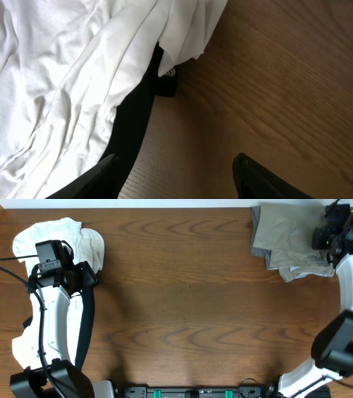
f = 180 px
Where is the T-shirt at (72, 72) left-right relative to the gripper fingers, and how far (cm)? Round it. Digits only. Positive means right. -12
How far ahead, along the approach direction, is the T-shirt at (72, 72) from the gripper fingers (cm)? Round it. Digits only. 12
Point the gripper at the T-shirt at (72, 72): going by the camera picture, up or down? up
